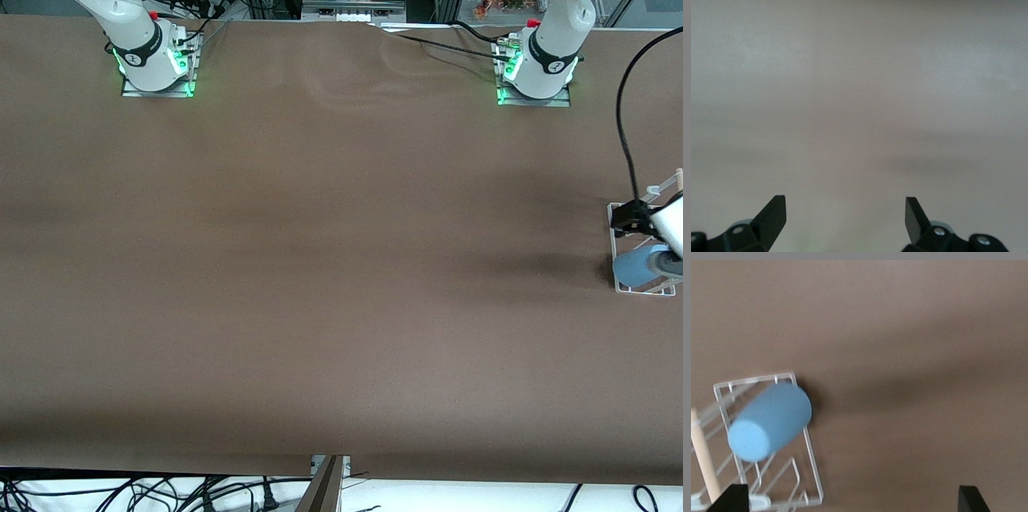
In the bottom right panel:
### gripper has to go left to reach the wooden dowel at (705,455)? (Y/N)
Y

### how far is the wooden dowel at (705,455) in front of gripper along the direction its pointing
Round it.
Looks like 24 centimeters.

